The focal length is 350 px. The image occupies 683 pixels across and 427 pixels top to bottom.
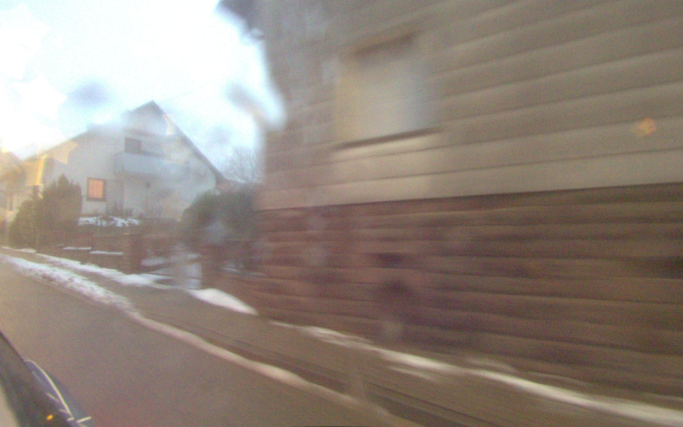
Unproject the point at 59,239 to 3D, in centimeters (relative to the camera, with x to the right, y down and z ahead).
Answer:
(-1100, 104, 1409)

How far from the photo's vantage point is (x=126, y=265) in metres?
9.38

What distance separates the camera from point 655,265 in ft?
10.00

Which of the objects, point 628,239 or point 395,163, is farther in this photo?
point 395,163

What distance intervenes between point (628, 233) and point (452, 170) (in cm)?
159

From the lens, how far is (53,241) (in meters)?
14.5

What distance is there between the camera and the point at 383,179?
14.0ft

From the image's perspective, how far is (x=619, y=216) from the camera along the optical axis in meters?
3.08

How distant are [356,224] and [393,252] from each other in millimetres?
576

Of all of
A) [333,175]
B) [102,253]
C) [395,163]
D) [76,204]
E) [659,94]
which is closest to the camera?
[659,94]

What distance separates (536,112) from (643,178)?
1.02 metres

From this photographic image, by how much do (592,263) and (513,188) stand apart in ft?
3.03

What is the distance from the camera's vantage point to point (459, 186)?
3773 mm

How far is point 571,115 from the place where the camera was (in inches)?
129

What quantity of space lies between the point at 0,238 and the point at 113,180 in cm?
801

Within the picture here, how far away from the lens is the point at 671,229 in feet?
9.47

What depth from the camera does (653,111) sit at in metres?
2.98

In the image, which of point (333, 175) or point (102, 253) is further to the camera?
point (102, 253)

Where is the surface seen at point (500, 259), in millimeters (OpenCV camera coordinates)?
(1629, 460, 3520)

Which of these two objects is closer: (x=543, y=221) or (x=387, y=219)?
(x=543, y=221)

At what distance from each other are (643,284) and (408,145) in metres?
2.46

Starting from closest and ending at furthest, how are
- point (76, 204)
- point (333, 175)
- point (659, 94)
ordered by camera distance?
1. point (659, 94)
2. point (333, 175)
3. point (76, 204)

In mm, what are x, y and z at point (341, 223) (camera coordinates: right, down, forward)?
(68, 143, 4528)
